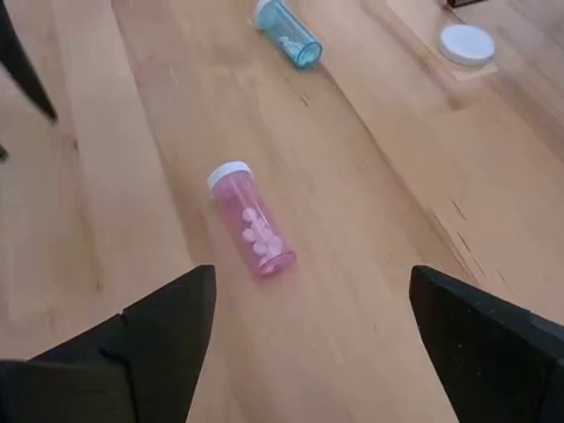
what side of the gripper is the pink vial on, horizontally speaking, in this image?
left

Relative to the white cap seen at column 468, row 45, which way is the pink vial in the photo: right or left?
left

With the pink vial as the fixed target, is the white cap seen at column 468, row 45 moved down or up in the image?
down

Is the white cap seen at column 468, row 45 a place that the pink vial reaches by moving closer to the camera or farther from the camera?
farther

